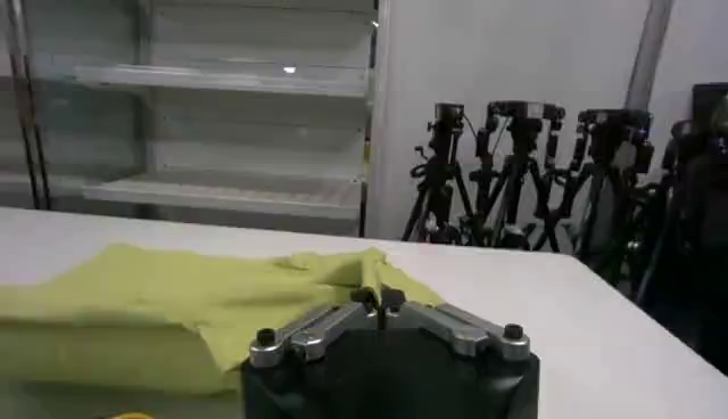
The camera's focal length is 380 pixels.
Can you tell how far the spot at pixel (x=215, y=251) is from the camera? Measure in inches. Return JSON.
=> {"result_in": 23.9}
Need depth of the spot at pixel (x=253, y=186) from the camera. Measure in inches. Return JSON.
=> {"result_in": 54.2}
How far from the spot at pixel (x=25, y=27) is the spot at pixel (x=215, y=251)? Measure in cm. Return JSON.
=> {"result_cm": 98.0}
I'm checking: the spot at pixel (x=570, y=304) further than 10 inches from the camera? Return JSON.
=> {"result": true}
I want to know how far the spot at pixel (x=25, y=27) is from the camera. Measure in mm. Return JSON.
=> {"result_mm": 1019}
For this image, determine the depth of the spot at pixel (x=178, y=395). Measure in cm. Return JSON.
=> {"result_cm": 29.4}
